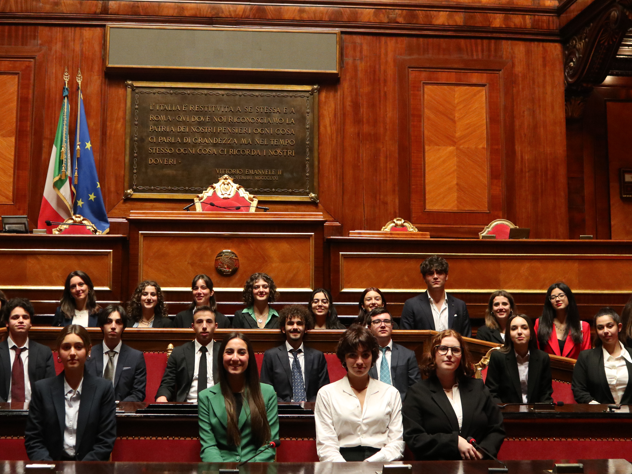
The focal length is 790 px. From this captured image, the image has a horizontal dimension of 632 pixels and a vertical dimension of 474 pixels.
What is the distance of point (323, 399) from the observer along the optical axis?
344cm

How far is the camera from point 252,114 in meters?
8.82

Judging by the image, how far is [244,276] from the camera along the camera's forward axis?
6580 millimetres

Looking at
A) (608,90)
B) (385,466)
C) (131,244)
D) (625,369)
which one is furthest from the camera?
(608,90)

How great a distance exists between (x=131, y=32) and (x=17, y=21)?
49.6 inches

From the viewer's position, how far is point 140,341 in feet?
16.5

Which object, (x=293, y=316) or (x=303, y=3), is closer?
(x=293, y=316)

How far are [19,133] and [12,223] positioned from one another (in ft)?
6.52

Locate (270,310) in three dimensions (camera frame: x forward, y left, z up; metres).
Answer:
(5.74, 0.34, -0.53)

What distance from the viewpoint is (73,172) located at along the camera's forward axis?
26.4 ft

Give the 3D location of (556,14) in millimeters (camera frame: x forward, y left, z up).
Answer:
(9230, -2727, 2529)

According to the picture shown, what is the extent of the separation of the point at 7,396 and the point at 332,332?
2.00 m

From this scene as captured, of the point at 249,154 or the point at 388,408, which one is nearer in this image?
the point at 388,408

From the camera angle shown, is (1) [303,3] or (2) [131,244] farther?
(1) [303,3]

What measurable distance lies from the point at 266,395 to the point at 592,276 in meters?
4.42

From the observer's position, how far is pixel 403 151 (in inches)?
350

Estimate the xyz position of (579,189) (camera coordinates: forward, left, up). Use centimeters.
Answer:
(960, -310, 56)

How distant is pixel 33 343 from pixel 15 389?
0.90 ft

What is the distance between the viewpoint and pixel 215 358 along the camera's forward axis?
4502 mm

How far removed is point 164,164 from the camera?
28.1 ft

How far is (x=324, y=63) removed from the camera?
28.9ft

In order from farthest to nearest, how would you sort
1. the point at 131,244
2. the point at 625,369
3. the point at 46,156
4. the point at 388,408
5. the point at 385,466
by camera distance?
the point at 46,156 → the point at 131,244 → the point at 625,369 → the point at 388,408 → the point at 385,466

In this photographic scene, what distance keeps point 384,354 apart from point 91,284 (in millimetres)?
2241
